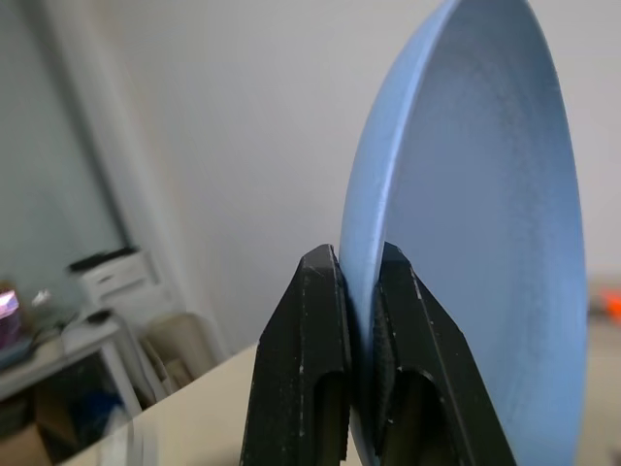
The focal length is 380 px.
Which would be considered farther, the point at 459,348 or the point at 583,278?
the point at 583,278

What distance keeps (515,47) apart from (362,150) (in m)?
0.10

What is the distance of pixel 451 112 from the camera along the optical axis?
0.14 m

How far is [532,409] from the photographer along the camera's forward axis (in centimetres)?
17.4

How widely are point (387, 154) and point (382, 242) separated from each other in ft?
0.05

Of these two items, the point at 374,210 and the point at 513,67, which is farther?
the point at 513,67

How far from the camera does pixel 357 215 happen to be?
7.4 cm

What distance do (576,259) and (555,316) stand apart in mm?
33

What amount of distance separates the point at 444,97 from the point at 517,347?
0.13 m

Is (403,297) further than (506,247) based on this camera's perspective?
No

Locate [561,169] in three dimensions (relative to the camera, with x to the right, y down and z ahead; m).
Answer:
(0.129, -0.032, 0.192)

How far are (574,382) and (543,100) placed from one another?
132mm

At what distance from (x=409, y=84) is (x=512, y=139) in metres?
0.13

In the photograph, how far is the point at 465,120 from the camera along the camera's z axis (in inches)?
5.75

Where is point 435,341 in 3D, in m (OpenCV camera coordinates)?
(0.021, 0.018, 0.062)

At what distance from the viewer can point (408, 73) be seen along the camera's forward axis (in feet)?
0.25

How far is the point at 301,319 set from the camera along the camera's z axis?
6.4cm

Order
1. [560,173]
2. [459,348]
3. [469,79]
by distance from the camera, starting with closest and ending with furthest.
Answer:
[459,348] → [469,79] → [560,173]

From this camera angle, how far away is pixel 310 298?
67 millimetres

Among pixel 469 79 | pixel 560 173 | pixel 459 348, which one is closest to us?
pixel 459 348

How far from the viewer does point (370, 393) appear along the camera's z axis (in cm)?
6.6

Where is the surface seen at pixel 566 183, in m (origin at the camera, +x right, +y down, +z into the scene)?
(0.133, -0.025, 0.195)

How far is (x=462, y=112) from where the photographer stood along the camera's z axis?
0.14 metres
